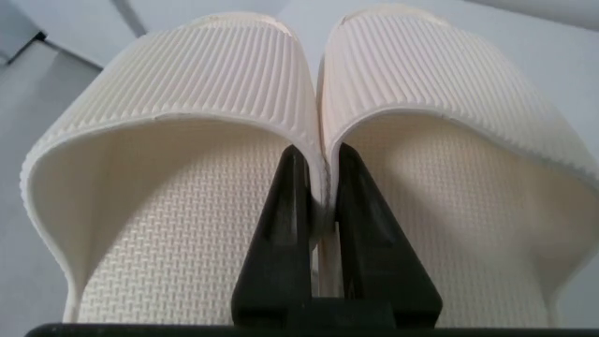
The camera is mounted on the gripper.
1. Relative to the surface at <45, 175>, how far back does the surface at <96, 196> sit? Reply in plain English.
Around 3.4 centimetres deeper.
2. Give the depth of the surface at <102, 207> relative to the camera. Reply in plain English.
Approximately 18.8 centimetres.
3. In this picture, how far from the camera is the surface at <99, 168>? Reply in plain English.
Somewhere near 17.5 centimetres.
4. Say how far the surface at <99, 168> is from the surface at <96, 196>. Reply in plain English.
Roughly 2.3 centimetres in a straight line.
